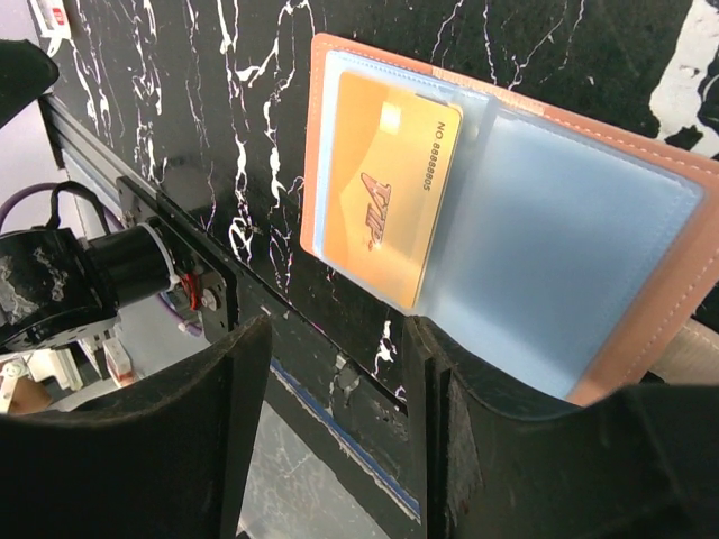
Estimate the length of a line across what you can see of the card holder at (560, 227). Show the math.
Physical span ≈ 15.4 cm
Edge pixels: (308, 162), (685, 299)
Span in the image = √((685 − 308)² + (299 − 162)²) = 401 px
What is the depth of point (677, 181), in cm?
10.7
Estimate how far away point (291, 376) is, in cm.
32.7
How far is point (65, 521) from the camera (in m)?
0.048
